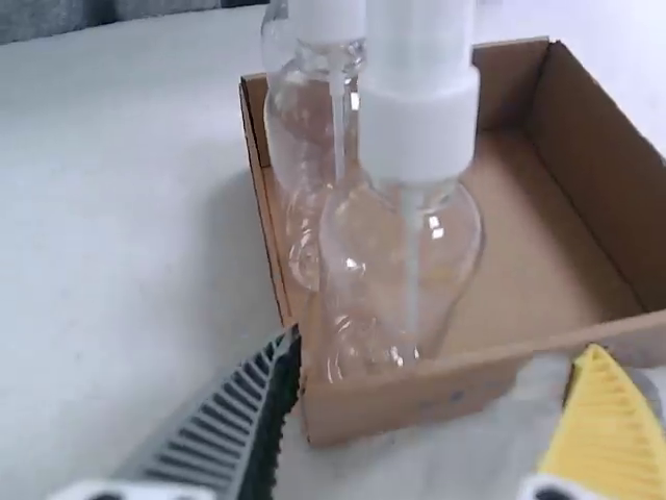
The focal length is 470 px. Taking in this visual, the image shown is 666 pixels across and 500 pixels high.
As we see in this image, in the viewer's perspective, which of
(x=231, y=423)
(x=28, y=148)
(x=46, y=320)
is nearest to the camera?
(x=231, y=423)

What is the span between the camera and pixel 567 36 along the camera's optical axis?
35.0cm

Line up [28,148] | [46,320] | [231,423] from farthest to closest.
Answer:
1. [28,148]
2. [46,320]
3. [231,423]

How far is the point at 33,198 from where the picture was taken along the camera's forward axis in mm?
257

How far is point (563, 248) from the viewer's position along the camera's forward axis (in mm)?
239

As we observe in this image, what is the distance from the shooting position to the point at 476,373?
0.515 ft

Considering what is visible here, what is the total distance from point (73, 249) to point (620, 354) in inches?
9.59

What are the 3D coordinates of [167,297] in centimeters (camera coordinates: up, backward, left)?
(-2.1, -21.7, 7.7)

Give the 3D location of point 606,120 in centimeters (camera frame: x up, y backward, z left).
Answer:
(6.3, -22.4, -12.9)

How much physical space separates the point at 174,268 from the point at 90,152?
4.27 inches

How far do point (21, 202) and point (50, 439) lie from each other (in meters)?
0.14

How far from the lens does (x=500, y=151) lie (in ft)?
0.92

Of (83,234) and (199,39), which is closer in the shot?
(83,234)

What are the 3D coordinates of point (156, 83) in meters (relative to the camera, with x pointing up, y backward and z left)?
(0.115, -0.323, 0.121)

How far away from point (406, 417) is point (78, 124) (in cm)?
26.5

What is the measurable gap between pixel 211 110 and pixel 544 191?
0.21 meters

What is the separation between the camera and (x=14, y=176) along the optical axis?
0.877ft

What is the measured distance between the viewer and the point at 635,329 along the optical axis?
0.506 feet

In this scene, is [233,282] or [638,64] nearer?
[233,282]

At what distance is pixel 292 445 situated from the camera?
17.6 cm

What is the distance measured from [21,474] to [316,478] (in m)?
0.11

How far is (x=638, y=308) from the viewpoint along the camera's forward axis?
21.8 cm

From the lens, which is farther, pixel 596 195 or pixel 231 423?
pixel 596 195
